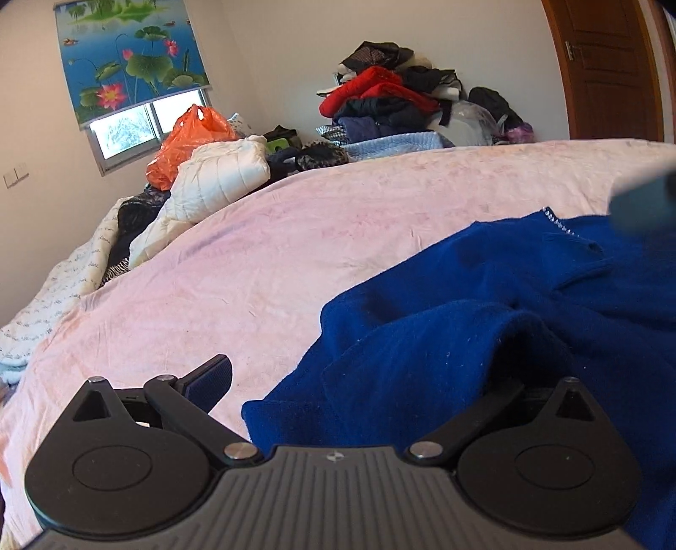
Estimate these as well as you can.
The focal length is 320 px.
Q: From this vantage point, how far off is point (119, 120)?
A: around 162.7 centimeters
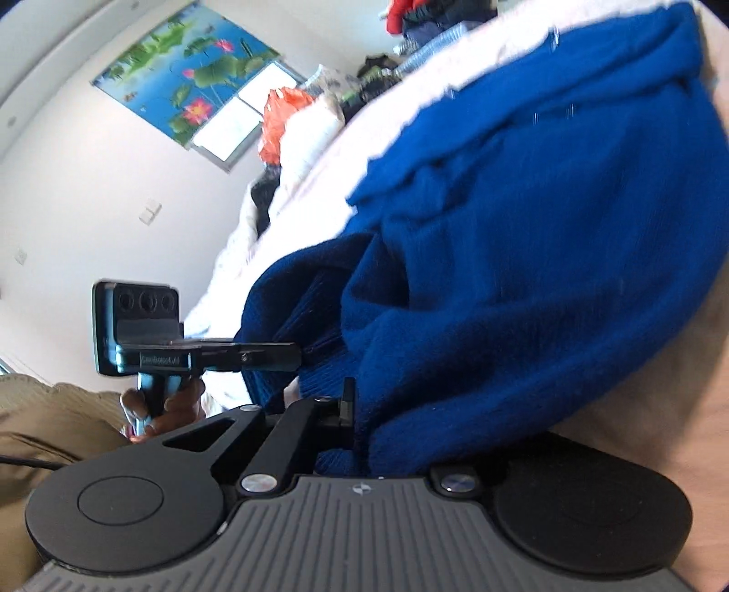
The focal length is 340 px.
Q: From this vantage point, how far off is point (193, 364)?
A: around 20.0 centimeters
